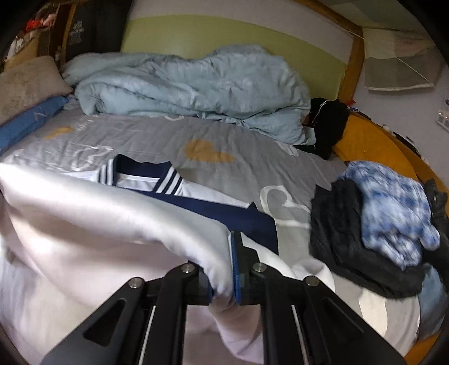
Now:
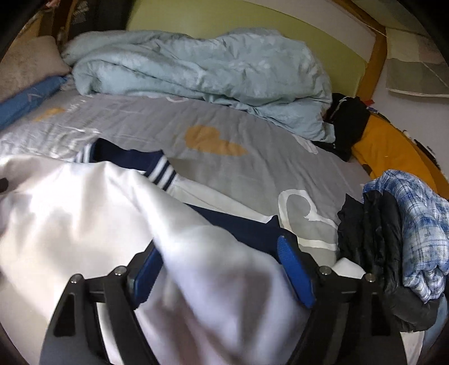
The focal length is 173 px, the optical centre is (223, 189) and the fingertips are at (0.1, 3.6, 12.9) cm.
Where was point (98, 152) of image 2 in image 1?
[119, 165]
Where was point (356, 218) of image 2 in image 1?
[321, 200]
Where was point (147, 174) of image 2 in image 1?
[161, 180]
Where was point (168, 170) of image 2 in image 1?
[176, 176]
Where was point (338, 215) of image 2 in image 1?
[311, 202]
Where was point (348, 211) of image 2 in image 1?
[317, 197]
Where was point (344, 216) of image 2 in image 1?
[313, 201]
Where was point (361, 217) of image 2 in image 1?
[326, 200]
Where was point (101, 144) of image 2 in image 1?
[120, 159]
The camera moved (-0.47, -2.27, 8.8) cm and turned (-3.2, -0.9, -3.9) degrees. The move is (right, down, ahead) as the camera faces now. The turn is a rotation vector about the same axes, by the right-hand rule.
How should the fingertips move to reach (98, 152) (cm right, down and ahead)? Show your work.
Match in image 1: (119, 165)
Lens distortion: too large to triangulate
Depth by eye ≈ 20.9 cm
Right of the camera ≈ -19.1 cm
Down from the camera ≈ -5.8 cm
Offset = (right, down, depth) − fingertips = (-19.1, -5.8, 20.9) − (0.1, 3.6, 12.9) = (-19.2, -9.4, 8.0) cm
Is that point where the fingertips would close? no
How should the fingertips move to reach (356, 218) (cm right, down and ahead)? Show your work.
Match in image 1: (321, 200)
Lens distortion: too large to triangulate
Depth by eye ≈ 19.3 cm
Right of the camera ≈ 19.3 cm
Down from the camera ≈ 4.2 cm
Offset = (right, down, depth) − fingertips = (19.3, 4.2, 19.3) − (0.1, 3.6, 12.9) = (19.2, 0.6, 6.4) cm
Is that point where the fingertips would close? no
